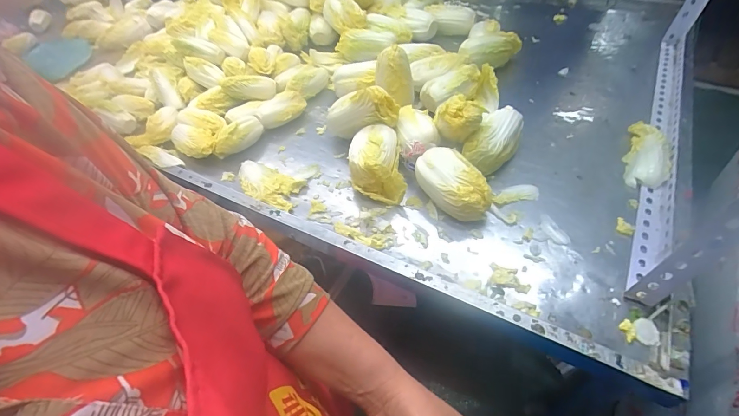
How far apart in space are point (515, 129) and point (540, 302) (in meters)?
0.299

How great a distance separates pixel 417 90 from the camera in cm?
78.7

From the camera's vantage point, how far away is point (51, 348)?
0.143m

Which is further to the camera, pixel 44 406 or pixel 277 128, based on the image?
pixel 277 128

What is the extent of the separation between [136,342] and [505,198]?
1.745 feet

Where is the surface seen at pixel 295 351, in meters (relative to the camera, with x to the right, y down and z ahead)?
(-0.065, 0.127, 0.321)

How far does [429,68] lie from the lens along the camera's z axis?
757 mm

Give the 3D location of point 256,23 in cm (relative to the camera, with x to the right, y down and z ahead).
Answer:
(-28.7, -46.5, 92.1)

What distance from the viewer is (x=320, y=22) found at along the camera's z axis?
95.5cm

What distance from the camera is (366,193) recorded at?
1.982 ft

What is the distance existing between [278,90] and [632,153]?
681mm

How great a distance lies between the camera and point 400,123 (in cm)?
63.7

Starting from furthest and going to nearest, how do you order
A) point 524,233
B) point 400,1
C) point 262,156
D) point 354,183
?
point 400,1
point 262,156
point 354,183
point 524,233

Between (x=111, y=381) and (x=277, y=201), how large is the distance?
0.455 metres

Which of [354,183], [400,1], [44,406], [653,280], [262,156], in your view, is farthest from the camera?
[400,1]

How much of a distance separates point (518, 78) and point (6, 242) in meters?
0.889

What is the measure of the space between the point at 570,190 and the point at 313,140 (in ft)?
1.537

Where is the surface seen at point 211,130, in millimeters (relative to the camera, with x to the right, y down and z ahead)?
(-308, -151, 711)

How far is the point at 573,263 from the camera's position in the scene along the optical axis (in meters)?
0.498

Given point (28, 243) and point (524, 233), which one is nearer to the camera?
point (28, 243)

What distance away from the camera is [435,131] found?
2.062 feet

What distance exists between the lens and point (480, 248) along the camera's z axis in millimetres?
529
